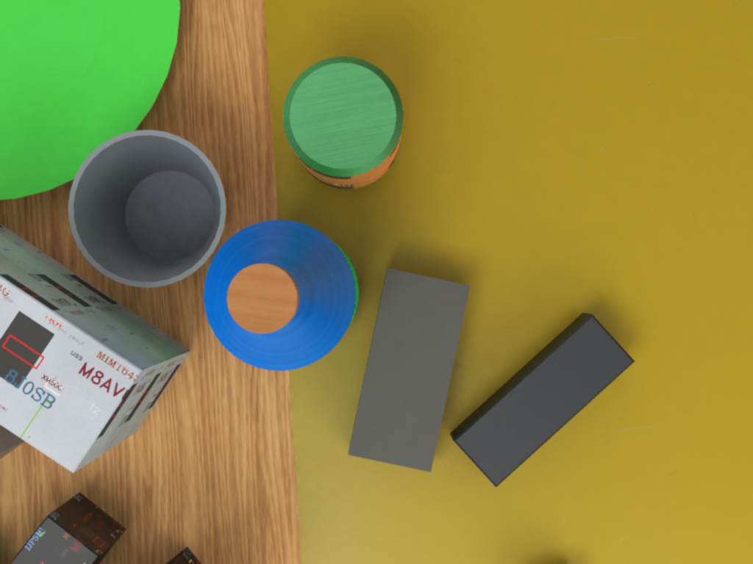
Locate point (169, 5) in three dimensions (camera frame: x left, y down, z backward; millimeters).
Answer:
(126, -169, -918)

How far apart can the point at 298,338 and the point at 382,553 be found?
266mm

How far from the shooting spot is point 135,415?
86.2 centimetres

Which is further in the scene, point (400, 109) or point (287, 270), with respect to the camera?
point (400, 109)

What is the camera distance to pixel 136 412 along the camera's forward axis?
2.806 feet

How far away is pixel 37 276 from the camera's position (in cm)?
82.3

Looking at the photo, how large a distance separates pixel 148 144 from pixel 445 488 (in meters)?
0.283

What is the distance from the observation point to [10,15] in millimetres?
936

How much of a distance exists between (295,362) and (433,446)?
0.598 feet

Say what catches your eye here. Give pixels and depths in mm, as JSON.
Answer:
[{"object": "cup", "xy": [147, 208], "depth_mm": 936}, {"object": "block", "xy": [409, 369], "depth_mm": 902}]

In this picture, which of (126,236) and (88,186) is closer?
(88,186)

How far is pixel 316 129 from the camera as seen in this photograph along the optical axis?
2.686 feet

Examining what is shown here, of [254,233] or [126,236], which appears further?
[126,236]

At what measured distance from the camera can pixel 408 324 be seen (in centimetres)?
90.2

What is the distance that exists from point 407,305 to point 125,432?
182 mm

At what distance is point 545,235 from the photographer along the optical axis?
3.087 ft

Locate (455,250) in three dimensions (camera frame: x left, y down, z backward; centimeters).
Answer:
(-4.9, -2.0, -94.1)

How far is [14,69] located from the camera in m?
0.936
